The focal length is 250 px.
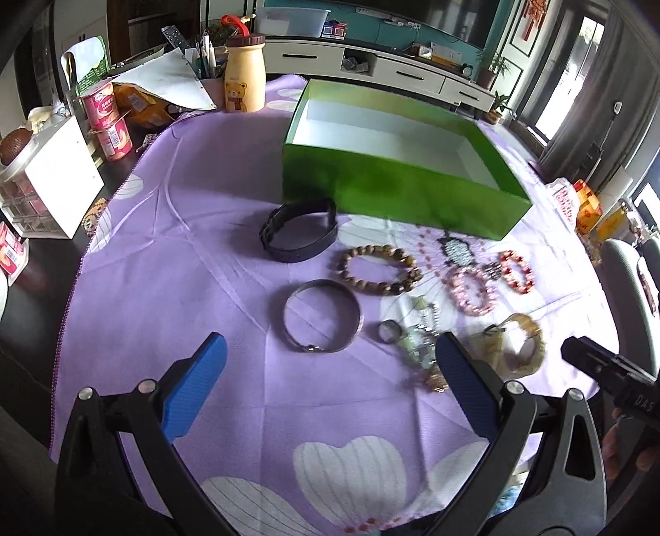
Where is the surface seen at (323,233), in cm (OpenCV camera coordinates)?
(-0.6, -2.6, 23.5)

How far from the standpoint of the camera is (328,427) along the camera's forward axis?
14.7cm

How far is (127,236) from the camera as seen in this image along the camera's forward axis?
19.7cm

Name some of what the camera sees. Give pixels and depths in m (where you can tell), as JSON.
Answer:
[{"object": "silver bangle", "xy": [324, 315]}, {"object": "brown bead bracelet", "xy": [380, 269]}, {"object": "open green box", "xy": [396, 181], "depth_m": 0.214}, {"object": "black watch", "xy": [298, 230], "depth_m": 0.233}]

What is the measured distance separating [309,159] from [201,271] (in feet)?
0.427

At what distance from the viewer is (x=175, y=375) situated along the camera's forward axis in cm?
7.1

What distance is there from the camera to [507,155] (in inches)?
18.32

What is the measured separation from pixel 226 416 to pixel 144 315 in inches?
4.14

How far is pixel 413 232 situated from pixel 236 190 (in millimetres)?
193

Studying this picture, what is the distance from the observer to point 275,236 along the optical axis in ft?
0.740

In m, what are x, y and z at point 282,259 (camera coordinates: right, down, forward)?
(-0.039, -0.002, 0.208)

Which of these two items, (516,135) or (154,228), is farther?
(516,135)

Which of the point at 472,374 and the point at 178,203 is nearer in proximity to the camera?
the point at 472,374

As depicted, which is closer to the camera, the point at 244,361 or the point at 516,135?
the point at 244,361

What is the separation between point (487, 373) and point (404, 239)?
188 millimetres

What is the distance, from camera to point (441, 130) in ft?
1.148

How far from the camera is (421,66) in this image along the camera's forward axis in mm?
1408

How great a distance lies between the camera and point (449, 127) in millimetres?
343
